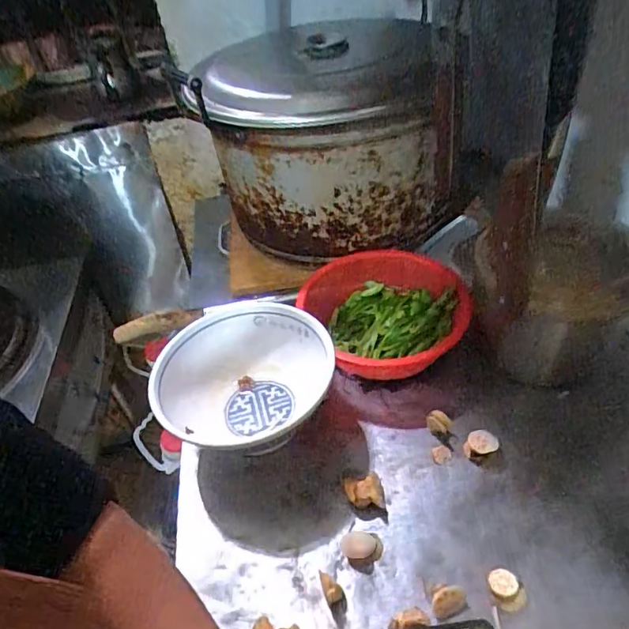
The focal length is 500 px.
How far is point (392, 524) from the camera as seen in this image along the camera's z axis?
49.2cm

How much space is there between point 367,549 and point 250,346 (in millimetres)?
265

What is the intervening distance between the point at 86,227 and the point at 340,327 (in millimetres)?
682

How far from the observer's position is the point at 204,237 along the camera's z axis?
3.616 ft

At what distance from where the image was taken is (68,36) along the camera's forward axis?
38.89 inches

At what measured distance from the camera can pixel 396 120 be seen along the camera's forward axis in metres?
0.615

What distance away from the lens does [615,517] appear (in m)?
0.473

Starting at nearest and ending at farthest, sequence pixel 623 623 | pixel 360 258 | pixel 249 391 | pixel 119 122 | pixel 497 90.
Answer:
pixel 623 623 < pixel 497 90 < pixel 249 391 < pixel 360 258 < pixel 119 122

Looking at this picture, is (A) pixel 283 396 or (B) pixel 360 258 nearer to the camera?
(A) pixel 283 396

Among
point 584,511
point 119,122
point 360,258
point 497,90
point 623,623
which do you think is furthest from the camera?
point 119,122

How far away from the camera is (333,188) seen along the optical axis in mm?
678

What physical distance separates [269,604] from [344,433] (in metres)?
0.192

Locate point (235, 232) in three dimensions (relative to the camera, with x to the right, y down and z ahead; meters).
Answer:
(-0.130, -0.134, 0.825)

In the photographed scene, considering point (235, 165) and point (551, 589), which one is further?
point (235, 165)

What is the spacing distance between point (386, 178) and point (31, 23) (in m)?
0.874

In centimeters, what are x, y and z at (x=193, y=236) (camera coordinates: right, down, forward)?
(-26.7, -17.1, 111.1)

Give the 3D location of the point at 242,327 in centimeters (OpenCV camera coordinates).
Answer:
(-8.9, 1.6, 61.9)

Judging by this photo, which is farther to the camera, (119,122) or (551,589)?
(119,122)

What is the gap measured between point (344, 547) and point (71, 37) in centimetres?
103.9

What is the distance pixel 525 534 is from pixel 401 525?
114mm

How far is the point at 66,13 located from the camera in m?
0.974

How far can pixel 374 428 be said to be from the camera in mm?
577

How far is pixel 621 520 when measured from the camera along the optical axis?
47.0 centimetres
